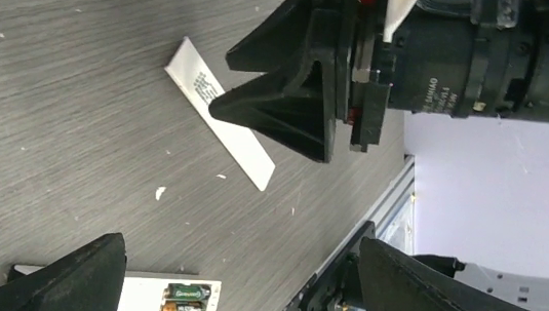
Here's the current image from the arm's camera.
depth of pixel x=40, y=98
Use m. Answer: ~0.218m.
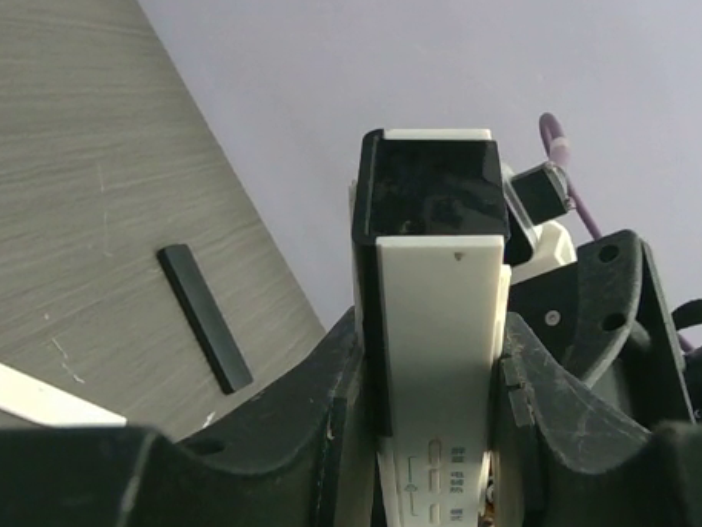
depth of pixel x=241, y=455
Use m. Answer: ~0.073m.
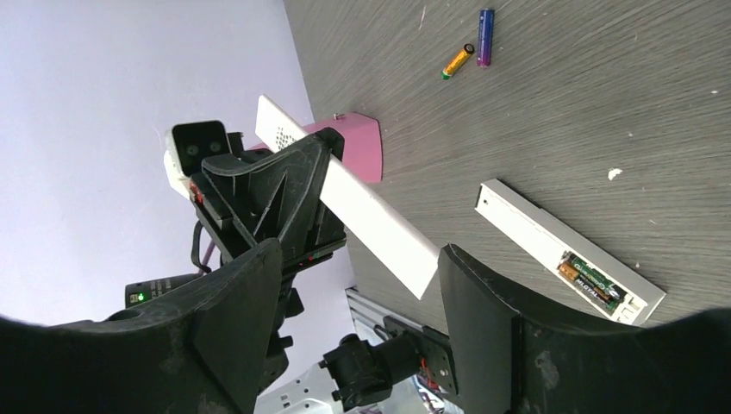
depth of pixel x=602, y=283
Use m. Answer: ~0.247m.
